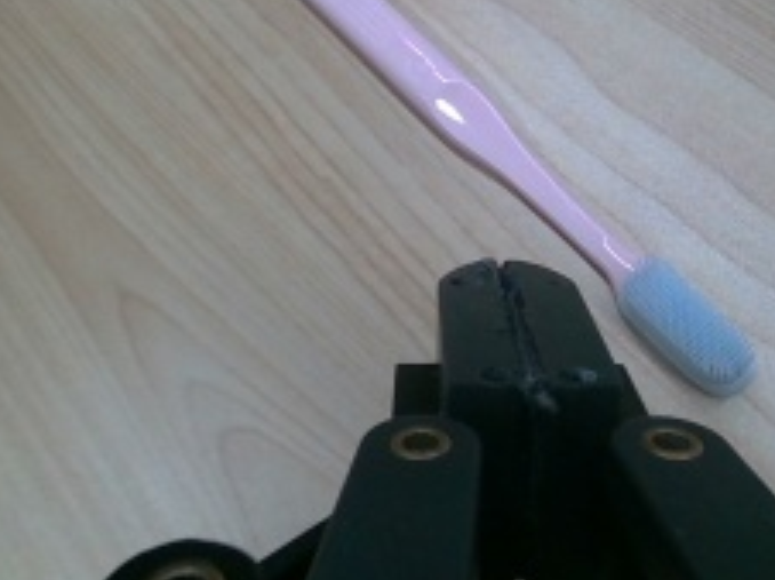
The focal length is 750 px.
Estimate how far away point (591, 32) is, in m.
0.16
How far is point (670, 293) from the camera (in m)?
0.14
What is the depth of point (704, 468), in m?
0.07
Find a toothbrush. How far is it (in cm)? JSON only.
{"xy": [690, 334], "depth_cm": 13.6}
